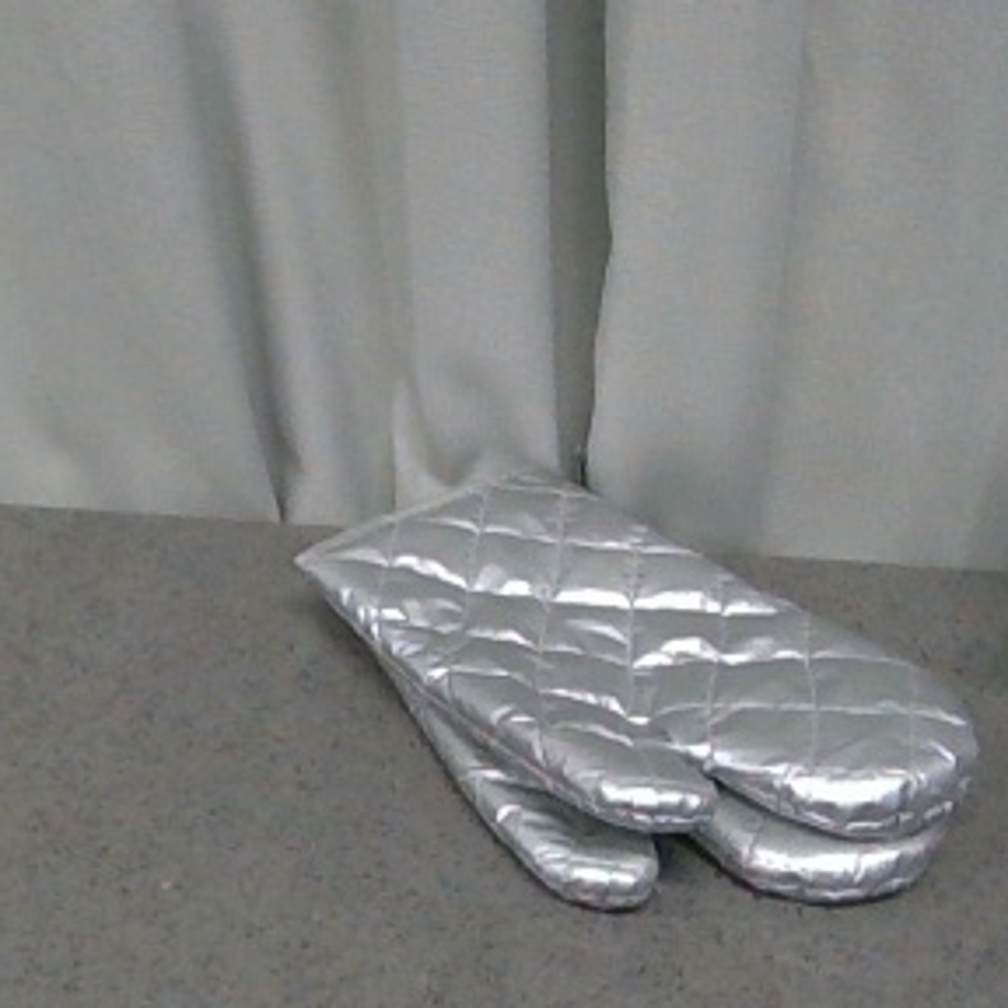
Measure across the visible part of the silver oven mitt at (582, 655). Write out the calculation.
True size ~ 27.0 cm
Edge pixels: (348, 532), (918, 832)
Size in pixels = sqrt((918 - 348)**2 + (832 - 532)**2) = 644 px
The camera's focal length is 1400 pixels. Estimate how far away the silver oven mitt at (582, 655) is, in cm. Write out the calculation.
Depth = focal length * true size / size in pixels = 1400 * 27.0 / 644 = 58.7 cm
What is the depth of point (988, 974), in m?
0.474
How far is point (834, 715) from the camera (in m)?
0.512
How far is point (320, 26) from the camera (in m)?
0.588
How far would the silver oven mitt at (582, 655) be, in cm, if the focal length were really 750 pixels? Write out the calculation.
Depth = focal length * true size / size in pixels = 750 * 27.0 / 644 = 31.4 cm
